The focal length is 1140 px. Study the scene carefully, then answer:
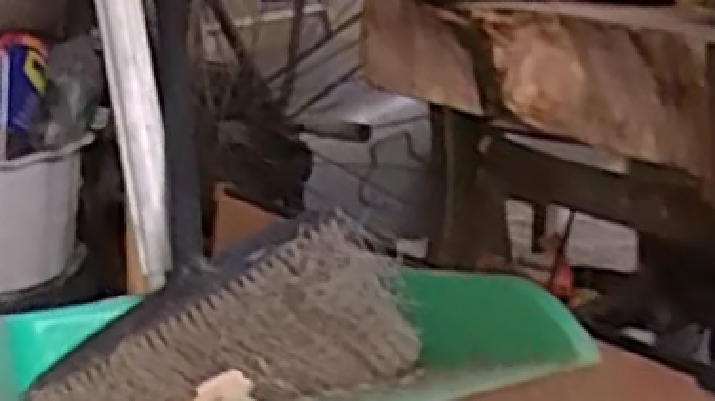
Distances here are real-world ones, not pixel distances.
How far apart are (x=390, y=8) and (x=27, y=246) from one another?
0.621m

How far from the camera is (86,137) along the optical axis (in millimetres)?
1267

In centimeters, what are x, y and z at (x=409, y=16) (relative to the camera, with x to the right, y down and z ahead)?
(3.1, -10.9, 67.4)

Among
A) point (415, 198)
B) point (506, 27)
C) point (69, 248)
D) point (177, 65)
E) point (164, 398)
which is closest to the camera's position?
point (506, 27)

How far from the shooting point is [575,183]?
629 millimetres

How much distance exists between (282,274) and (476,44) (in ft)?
0.643

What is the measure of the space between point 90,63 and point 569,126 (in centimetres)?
73.3

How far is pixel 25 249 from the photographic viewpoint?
1168 millimetres

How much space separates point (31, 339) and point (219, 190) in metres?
0.337

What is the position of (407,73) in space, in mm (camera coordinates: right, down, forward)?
(31, -80, 715)

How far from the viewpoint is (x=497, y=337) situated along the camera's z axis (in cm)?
63.5

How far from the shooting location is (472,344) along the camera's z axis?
0.656m

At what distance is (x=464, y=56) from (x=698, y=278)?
0.667 ft

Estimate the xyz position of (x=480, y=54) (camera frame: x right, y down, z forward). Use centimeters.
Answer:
(6.9, -8.2, 64.5)

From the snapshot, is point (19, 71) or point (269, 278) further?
point (19, 71)

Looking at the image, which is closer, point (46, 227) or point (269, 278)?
point (269, 278)

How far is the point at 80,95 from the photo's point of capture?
4.093 ft

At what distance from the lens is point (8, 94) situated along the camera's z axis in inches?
45.56

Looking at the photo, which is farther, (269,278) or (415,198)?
(415,198)

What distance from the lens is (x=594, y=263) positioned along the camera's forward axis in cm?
128.3

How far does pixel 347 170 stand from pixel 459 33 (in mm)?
499

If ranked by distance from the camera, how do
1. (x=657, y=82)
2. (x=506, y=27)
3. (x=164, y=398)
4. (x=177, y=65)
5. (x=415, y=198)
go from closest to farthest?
(x=657, y=82)
(x=506, y=27)
(x=164, y=398)
(x=177, y=65)
(x=415, y=198)

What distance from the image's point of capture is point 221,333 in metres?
0.715
